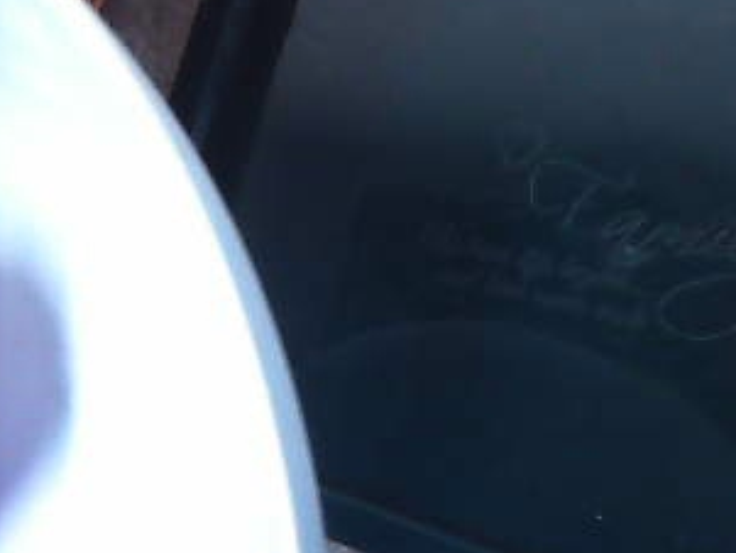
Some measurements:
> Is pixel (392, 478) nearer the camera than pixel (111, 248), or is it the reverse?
pixel (111, 248)
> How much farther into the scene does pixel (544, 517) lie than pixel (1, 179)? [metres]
0.085
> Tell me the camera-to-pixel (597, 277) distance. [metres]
0.243
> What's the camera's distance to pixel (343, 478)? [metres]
0.259
